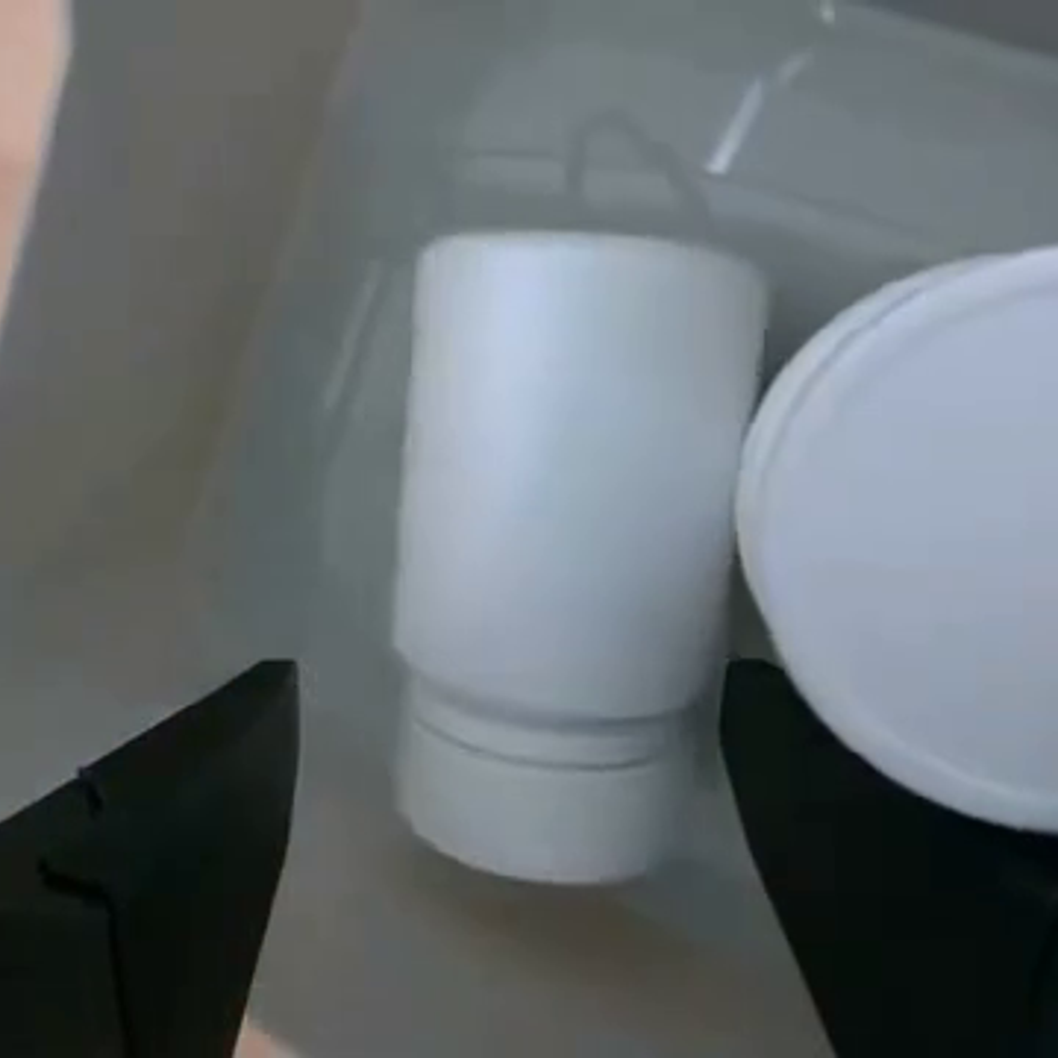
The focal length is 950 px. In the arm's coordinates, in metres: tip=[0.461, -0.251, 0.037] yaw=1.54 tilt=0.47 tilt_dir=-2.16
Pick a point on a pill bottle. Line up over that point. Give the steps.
Pill bottle: pixel (574, 559)
Where the gripper would land: (508, 692)
Offset right in the image ≈ 0.011 m
Offset up in the image ≈ 0.018 m
Image right, in the arm's axes = (cos(yaw), sin(yaw)) = (cos(1.54), sin(1.54)) = (0.031, 1.000)
Image up, in the arm's axes = (-sin(yaw), cos(yaw)) = (-1.000, 0.031)
Move = offset right · image right + offset up · image up = 0.011 · (0.031, 1.000) + 0.018 · (-1.000, 0.031) = (-0.018, 0.012) m
Goal = tip + move = (0.461, -0.251) + (-0.018, 0.012) = (0.443, -0.239) m
Distance to move = √((-0.018)² + 0.012²) = 0.022 m
Lined up already (within 0.02 m)? 0.022 ≥ 0.02, so no
